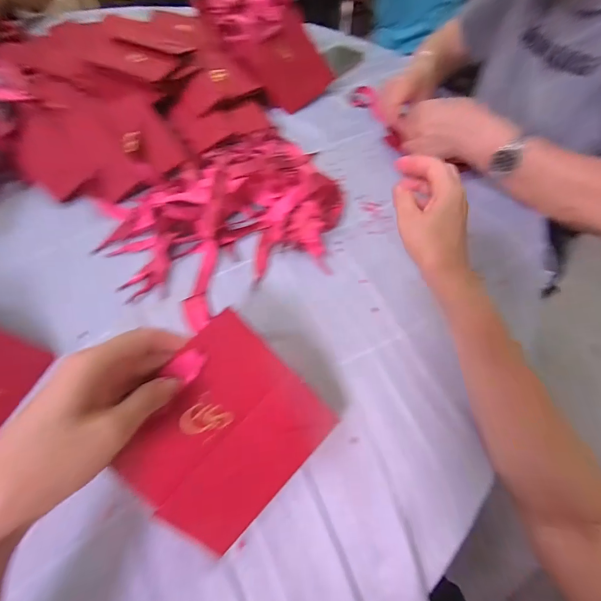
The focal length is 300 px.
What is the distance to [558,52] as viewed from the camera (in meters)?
0.404

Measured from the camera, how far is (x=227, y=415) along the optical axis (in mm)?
234

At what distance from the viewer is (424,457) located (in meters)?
0.272

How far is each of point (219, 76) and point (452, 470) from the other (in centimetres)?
66.6

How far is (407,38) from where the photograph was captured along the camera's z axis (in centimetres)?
106.6

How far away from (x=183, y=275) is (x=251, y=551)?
0.289 m

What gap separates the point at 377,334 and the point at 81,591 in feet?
1.056

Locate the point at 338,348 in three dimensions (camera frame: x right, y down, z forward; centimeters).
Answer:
(4.1, 5.1, 32.4)

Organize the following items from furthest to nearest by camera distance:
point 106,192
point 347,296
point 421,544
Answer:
point 106,192 → point 347,296 → point 421,544

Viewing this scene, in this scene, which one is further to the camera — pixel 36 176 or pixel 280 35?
pixel 280 35

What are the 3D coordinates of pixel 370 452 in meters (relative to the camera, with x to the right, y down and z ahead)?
(0.064, 0.137, 0.275)

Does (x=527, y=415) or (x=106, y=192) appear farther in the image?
(x=106, y=192)

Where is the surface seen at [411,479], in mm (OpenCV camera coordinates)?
(97, 155, 263)

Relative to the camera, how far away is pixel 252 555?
239mm

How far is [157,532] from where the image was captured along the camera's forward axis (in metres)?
0.244

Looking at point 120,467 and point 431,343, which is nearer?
point 120,467

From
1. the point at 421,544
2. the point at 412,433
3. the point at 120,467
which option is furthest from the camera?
the point at 412,433

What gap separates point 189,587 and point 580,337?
6.966ft

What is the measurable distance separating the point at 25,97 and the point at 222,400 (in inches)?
23.03

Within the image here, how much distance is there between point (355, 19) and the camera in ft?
5.712

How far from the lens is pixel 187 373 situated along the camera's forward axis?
0.218 meters

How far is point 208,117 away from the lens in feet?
1.660

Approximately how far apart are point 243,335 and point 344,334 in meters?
0.134
